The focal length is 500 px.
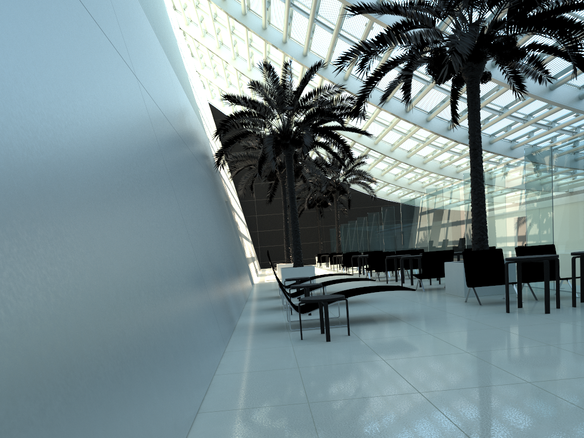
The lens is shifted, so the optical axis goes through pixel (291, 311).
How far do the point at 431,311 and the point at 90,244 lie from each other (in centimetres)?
631

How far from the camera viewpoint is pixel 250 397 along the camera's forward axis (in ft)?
12.7

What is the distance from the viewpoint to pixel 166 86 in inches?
346

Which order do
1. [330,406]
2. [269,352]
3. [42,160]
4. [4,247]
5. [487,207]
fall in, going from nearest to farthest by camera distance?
1. [4,247]
2. [42,160]
3. [330,406]
4. [269,352]
5. [487,207]

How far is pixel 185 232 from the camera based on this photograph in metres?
5.67

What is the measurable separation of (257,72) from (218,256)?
20960 mm

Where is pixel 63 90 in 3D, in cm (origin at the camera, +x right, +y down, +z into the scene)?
(-128, -124, 278)

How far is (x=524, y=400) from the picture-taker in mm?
3298

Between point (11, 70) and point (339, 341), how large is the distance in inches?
174

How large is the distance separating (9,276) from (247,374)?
3148 mm

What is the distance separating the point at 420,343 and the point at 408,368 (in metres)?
1.10

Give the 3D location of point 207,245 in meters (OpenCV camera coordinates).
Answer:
(-1.27, -0.99, 7.48)

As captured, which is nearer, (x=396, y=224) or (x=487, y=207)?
(x=487, y=207)

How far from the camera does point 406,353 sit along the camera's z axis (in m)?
4.96

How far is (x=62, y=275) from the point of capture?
2014 millimetres

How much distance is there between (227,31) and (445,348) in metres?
22.4

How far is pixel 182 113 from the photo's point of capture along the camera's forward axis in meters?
10.5

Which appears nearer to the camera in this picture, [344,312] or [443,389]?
[443,389]

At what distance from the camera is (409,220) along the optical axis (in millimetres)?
17610

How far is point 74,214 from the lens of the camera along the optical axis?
93.2 inches

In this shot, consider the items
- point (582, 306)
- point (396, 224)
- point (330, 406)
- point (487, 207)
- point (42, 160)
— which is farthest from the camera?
point (396, 224)

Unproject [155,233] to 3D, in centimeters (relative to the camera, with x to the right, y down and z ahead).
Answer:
(-111, -63, 405)

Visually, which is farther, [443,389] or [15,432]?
[443,389]
